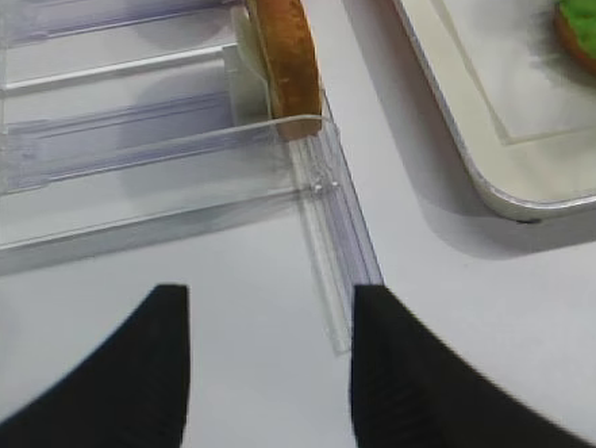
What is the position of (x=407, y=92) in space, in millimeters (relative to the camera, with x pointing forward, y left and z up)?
(405, -67, 80)

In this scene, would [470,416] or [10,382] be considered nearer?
[470,416]

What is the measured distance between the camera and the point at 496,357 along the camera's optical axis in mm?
321

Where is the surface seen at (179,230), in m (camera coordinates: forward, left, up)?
(0.360, 0.065, -0.004)

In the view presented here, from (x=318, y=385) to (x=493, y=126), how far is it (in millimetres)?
176

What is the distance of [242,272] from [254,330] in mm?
33

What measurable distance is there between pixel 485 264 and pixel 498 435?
28.3 cm

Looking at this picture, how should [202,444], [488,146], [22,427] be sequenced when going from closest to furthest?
[22,427] < [202,444] < [488,146]

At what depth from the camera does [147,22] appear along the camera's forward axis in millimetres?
439

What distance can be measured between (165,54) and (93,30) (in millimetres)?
57

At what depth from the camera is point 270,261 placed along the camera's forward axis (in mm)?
350

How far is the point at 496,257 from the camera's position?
34.8cm

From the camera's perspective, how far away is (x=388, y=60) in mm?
419

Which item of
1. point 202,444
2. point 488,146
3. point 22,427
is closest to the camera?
point 22,427

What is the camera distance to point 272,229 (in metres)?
0.36

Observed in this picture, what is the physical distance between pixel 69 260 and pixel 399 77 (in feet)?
0.73

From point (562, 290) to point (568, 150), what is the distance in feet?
0.27

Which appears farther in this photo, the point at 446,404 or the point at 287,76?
the point at 287,76

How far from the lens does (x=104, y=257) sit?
35.3 centimetres

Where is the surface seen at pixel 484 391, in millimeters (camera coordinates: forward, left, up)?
(84, -23, -20)

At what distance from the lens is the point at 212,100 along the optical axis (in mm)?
405

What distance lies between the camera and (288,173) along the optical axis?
375mm

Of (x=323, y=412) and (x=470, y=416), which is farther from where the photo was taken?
(x=323, y=412)
